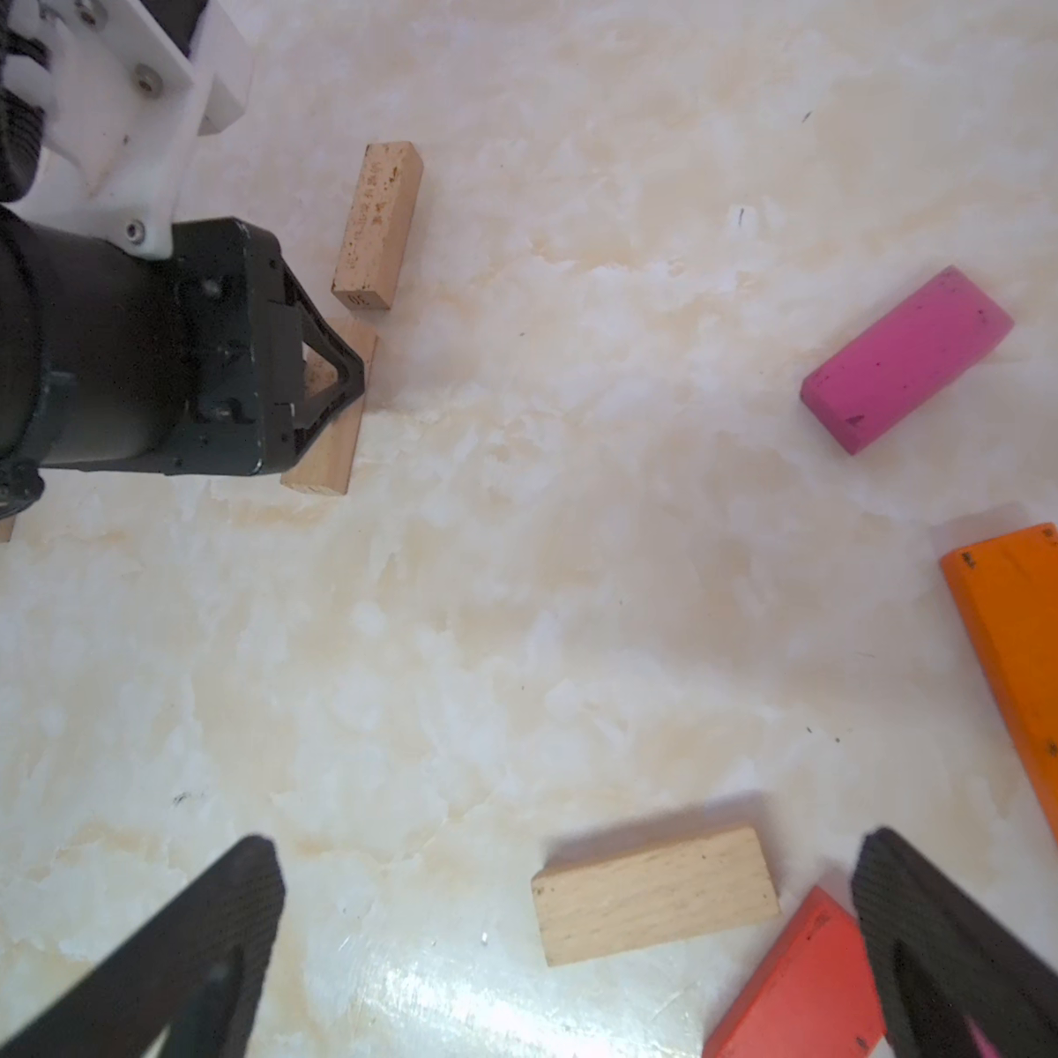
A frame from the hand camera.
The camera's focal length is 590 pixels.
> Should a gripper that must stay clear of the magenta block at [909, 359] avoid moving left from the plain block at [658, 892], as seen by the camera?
no
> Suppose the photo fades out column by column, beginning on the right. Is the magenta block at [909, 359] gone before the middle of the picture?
yes
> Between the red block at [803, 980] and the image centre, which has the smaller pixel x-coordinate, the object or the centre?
the centre
